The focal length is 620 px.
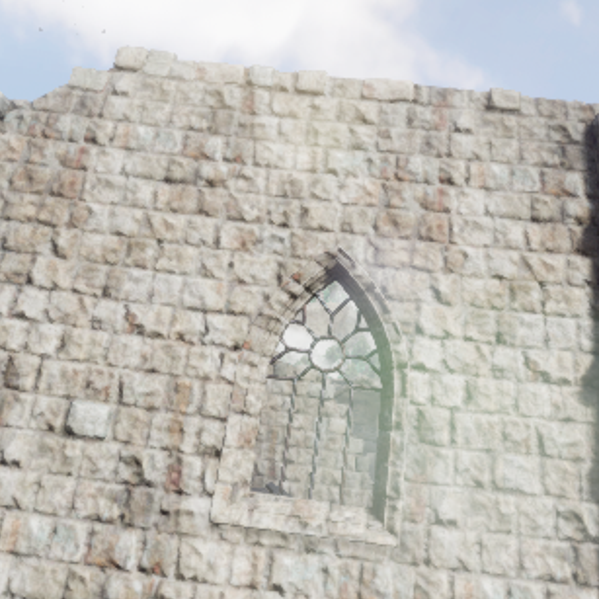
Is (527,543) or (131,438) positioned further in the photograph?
(131,438)

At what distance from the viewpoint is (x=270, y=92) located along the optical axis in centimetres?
885

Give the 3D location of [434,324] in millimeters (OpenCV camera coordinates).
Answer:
(1695, 276, 7809)

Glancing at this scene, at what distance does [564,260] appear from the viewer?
7837 mm

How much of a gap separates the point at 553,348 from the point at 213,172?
16.4ft

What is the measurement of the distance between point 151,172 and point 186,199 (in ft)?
2.17

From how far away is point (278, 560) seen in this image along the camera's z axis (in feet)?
24.2

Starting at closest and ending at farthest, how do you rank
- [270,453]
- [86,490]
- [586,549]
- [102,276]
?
[586,549] < [86,490] < [102,276] < [270,453]

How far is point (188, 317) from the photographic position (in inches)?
321

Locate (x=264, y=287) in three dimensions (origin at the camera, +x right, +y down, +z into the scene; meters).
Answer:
(-0.43, -0.20, 8.16)

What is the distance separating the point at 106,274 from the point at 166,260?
777mm

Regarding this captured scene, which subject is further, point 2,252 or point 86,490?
point 2,252

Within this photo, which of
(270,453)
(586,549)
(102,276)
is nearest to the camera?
(586,549)

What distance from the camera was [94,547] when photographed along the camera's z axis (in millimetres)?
7582

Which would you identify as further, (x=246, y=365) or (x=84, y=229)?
(x=84, y=229)

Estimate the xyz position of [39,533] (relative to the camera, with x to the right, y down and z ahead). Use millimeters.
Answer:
(-2819, 2492, 7650)

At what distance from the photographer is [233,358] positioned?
26.2ft

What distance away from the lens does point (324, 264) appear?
26.8ft

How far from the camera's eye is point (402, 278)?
799 cm

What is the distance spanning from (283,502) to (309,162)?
430 centimetres

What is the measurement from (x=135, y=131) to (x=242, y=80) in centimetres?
170

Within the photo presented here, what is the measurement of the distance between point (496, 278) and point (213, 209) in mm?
3838

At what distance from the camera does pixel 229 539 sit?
24.6ft
